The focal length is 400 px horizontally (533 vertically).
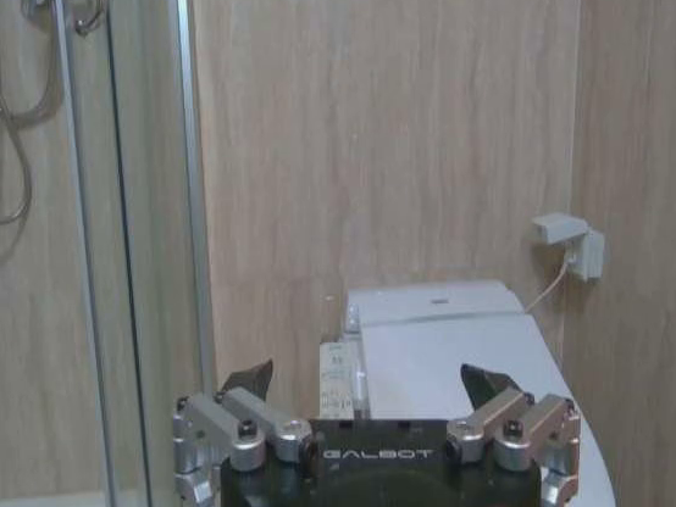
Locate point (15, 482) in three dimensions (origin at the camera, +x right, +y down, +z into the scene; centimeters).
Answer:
(-90.4, 48.1, 113.8)

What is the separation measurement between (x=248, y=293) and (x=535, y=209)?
33.31 inches

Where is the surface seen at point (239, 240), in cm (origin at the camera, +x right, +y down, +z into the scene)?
(-27.1, -2.6, 110.3)

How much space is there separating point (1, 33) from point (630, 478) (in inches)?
69.71

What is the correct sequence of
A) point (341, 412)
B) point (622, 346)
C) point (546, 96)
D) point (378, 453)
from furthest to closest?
point (546, 96), point (622, 346), point (341, 412), point (378, 453)

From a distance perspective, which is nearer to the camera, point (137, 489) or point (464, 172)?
point (137, 489)

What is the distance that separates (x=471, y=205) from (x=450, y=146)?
141 mm

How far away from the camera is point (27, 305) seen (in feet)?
3.547

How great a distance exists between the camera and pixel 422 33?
3.415 feet

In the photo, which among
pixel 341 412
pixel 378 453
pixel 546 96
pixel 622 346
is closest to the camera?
pixel 378 453

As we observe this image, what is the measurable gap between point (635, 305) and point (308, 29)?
958mm

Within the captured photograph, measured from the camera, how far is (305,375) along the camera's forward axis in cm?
115.8

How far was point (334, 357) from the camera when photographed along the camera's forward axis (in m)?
0.872

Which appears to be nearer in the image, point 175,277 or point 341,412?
point 341,412

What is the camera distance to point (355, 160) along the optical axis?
3.562 ft

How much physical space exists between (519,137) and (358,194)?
47.3cm

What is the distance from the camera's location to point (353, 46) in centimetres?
103.9

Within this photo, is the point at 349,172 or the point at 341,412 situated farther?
the point at 349,172

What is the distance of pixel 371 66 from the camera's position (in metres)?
1.049

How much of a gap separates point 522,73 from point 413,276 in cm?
52.1

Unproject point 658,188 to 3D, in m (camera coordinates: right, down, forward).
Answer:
(0.702, -0.107, 0.829)

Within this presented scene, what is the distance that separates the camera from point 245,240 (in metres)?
1.104

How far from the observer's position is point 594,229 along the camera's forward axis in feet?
3.375
